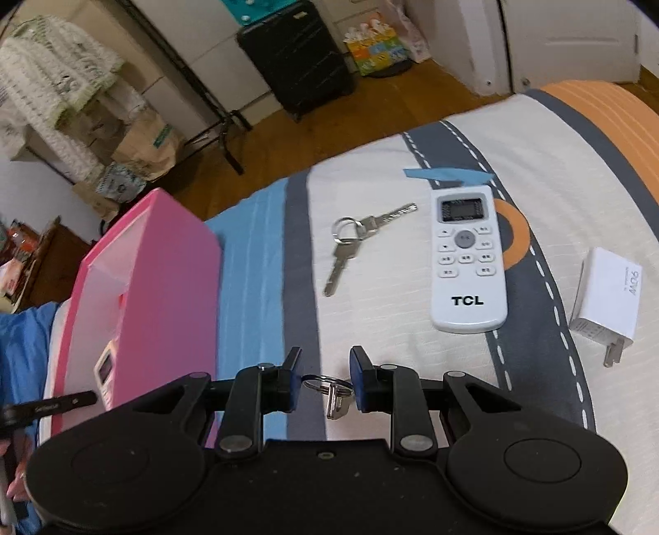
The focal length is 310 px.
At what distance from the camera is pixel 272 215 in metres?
0.338

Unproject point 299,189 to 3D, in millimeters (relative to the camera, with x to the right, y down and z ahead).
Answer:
(-31, -109, 340)

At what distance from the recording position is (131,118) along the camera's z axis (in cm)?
112.3

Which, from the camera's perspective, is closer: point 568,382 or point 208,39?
point 568,382

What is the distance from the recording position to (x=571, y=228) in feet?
0.571

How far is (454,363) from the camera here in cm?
18.0

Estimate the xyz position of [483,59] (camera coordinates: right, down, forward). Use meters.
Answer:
(0.551, -0.788, 0.749)

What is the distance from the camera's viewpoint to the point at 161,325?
22.9 cm

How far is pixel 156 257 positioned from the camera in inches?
9.69

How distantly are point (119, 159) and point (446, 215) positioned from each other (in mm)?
1511

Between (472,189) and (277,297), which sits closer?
(472,189)

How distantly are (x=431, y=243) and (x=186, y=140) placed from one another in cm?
163.3

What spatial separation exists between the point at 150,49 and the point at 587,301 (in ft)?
5.944

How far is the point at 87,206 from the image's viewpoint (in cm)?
135.2

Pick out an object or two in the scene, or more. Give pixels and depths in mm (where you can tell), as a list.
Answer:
- white charger (608,301)
- pink box (165,280): 249 mm
- white TCL remote (468,259): 195 mm
- black suitcase (297,54): 1006 mm

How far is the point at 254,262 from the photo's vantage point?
1.019ft

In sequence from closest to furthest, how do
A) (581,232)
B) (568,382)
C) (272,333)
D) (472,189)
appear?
1. (568,382)
2. (581,232)
3. (472,189)
4. (272,333)

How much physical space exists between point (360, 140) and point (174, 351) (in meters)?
1.021
